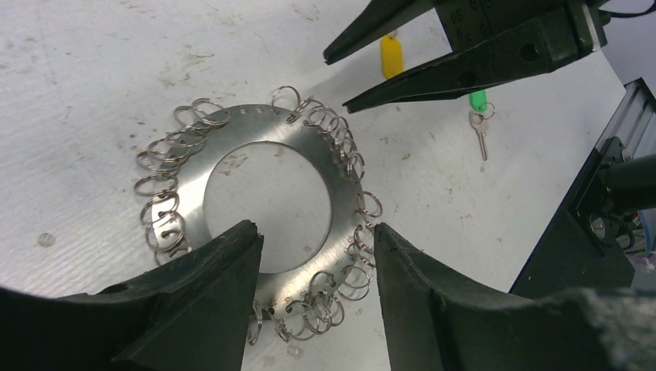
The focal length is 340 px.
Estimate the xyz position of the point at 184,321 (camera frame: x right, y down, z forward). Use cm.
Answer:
(-3.2, 2.9, 7.4)

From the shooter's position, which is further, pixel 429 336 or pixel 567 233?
pixel 567 233

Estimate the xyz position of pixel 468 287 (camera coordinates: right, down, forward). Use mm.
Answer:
(33, 23, 78)

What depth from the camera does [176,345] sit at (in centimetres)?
7.1

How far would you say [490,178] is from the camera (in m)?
0.331

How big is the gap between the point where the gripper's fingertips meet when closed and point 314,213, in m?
0.083

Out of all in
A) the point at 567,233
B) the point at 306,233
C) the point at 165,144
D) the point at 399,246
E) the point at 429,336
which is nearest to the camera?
the point at 429,336

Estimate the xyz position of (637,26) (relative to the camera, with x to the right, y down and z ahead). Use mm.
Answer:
(512, -268, 545)

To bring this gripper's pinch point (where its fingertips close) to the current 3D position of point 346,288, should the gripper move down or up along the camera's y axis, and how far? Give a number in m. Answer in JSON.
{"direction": "down", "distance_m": 0.051}

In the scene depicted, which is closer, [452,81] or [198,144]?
[452,81]

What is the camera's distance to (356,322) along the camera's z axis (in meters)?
0.226

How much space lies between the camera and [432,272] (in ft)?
0.290

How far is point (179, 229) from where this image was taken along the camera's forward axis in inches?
7.47

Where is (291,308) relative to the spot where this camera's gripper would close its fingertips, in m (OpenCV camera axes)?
(-0.016, 0.057, 0.057)

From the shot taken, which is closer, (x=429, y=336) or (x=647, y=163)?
(x=429, y=336)

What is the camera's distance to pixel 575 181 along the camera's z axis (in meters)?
0.408

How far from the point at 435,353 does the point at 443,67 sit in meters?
0.148

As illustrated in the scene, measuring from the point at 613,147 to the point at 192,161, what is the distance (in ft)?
1.808

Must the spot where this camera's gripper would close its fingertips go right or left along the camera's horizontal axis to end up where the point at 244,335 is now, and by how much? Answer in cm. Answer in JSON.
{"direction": "left", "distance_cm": 2.5}

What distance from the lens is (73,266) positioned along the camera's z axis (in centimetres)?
16.4

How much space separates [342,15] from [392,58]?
0.058 m

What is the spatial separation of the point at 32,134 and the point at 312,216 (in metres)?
0.161

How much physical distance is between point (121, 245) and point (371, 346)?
0.167m

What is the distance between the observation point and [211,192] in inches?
8.03

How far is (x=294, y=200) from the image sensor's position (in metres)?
0.228

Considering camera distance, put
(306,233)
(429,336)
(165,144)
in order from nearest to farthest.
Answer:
1. (429,336)
2. (165,144)
3. (306,233)

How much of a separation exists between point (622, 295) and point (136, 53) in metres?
0.244
